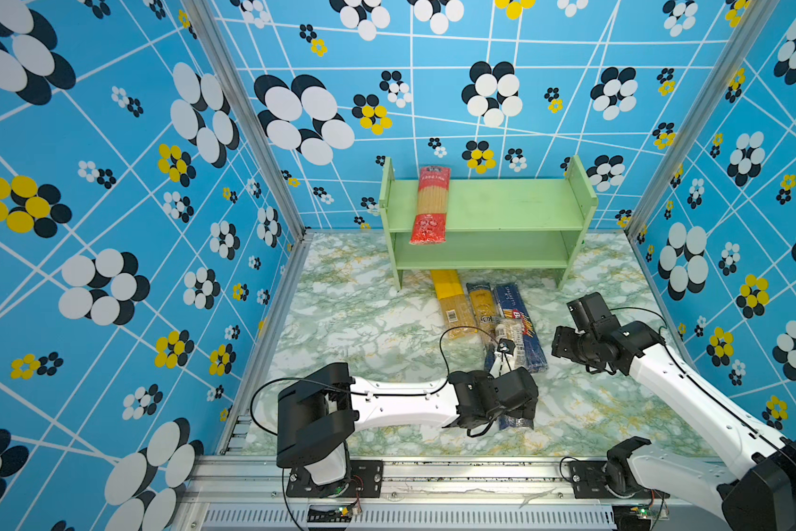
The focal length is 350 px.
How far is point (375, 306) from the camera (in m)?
1.035
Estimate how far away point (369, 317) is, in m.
1.013
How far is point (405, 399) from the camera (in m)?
0.495
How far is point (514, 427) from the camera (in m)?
0.807
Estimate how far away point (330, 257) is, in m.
1.156
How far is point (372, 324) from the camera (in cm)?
100.2
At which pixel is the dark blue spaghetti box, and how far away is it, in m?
(509, 304), 0.993 m
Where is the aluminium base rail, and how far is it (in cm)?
(425, 494), 73.7 cm
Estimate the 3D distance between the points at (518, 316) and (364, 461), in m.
0.520
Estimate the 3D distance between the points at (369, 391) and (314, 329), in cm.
58.8
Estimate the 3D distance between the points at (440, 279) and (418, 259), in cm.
12.9
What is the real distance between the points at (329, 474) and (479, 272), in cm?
68.9
